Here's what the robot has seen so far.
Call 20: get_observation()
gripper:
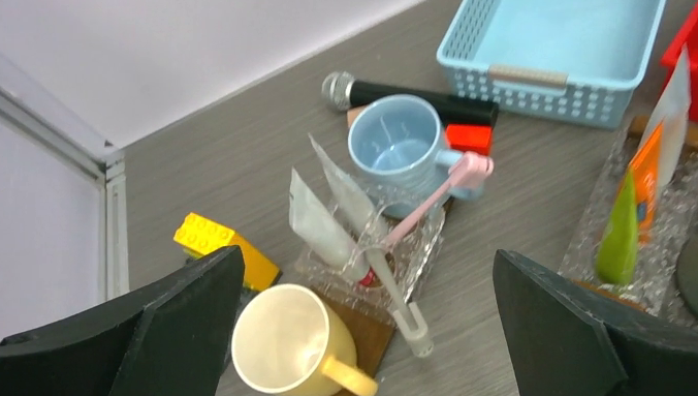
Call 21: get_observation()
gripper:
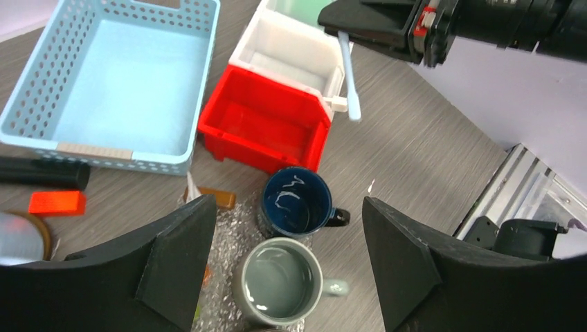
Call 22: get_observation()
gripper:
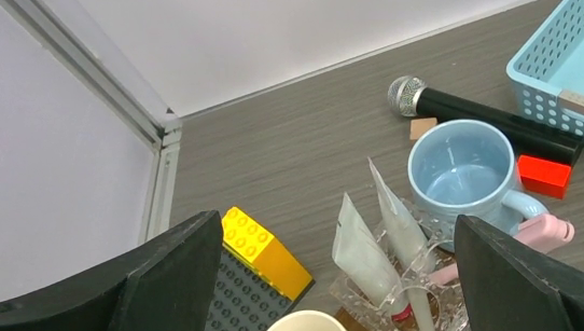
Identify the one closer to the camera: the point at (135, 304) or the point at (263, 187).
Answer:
The point at (135, 304)
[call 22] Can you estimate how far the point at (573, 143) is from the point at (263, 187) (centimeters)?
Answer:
Approx. 36.9 cm
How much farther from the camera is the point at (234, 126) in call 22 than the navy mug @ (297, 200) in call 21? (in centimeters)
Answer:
27.8 cm
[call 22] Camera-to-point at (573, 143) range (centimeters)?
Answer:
Approx. 43.5 cm
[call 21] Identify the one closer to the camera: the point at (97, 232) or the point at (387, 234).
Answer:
The point at (387, 234)
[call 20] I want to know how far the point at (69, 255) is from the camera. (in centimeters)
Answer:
Approx. 63.7 cm
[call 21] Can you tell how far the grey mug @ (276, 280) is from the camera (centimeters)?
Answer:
Approx. 40.4 cm
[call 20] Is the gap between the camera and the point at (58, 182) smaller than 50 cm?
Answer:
No
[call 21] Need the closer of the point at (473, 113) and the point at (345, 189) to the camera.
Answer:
The point at (345, 189)
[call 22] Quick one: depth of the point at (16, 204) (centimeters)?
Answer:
Approx. 54.6 cm
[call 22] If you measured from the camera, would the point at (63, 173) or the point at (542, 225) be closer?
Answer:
The point at (542, 225)
